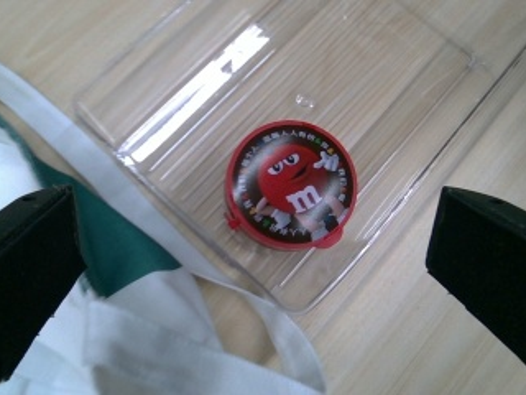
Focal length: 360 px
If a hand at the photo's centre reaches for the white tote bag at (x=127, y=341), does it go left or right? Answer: left
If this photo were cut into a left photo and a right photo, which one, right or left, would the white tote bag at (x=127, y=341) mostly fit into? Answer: left
